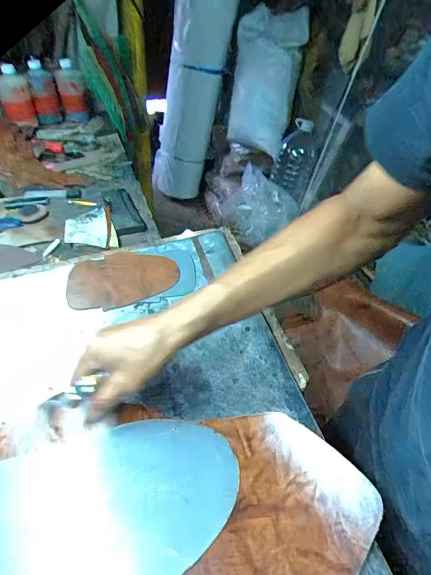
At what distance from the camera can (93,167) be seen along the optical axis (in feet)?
2.930

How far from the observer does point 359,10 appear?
1.383 meters

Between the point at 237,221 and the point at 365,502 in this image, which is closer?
the point at 365,502

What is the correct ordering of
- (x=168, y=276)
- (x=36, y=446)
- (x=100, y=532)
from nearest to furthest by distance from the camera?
(x=100, y=532) → (x=36, y=446) → (x=168, y=276)

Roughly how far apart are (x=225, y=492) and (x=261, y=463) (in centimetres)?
4.7

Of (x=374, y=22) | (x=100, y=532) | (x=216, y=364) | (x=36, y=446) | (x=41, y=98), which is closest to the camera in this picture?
(x=100, y=532)

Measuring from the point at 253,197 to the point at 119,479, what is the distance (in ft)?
5.316

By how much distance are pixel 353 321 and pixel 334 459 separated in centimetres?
117.0

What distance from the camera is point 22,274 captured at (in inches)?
22.33

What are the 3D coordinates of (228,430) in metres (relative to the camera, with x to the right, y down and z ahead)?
(0.014, 0.158, 0.407)

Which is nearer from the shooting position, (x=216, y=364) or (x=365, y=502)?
(x=365, y=502)

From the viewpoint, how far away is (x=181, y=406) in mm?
424

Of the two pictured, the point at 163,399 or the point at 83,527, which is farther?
the point at 163,399

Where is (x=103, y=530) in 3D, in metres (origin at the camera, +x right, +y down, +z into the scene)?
(-0.103, 0.223, 0.337)

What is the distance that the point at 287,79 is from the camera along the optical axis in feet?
6.023

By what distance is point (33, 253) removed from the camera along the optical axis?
0.642 meters

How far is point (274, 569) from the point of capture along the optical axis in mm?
322

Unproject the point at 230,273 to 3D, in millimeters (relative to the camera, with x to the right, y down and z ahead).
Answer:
(15, -15, 373)

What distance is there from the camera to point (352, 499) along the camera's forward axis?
34.7 centimetres

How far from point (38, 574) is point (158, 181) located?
2342mm

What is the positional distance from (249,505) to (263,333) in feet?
0.670

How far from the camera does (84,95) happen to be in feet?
3.350

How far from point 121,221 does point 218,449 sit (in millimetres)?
446
